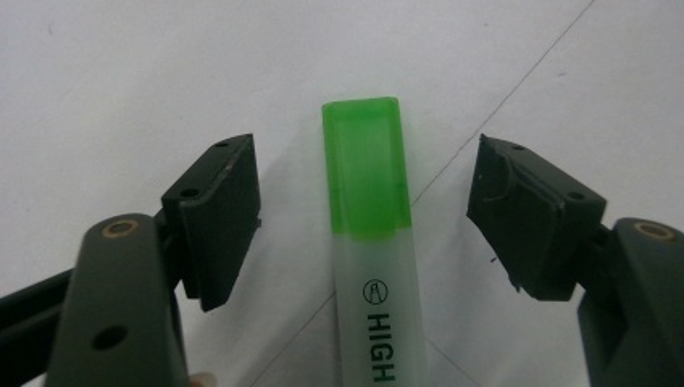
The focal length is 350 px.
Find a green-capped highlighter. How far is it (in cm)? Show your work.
Position in the image: (376, 278)
Edges: (334, 248), (412, 240)
Span in the image = sqrt((412 - 334)^2 + (248 - 240)^2) = 78 px
True span ≈ 2.3 cm
Depth = focal length * true span / span in the image = 350 * 2.3 / 78 = 10.3 cm
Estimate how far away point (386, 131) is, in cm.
10.2
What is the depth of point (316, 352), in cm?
11.1
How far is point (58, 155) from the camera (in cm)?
11.7
